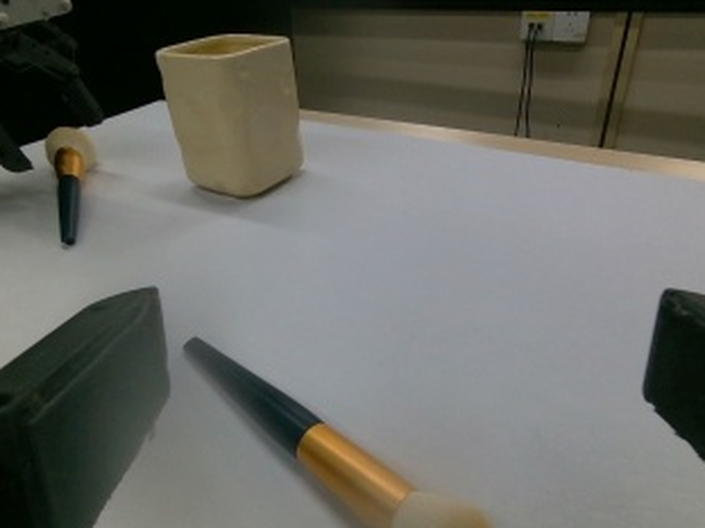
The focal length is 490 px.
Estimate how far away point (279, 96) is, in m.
0.374
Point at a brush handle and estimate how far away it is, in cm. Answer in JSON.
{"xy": [282, 415], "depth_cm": 19.1}
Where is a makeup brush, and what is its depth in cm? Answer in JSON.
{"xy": [411, 515], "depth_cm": 14.5}
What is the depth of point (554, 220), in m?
0.335
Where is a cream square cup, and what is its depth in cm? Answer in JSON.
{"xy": [225, 73], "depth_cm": 33.4}
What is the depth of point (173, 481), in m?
0.185
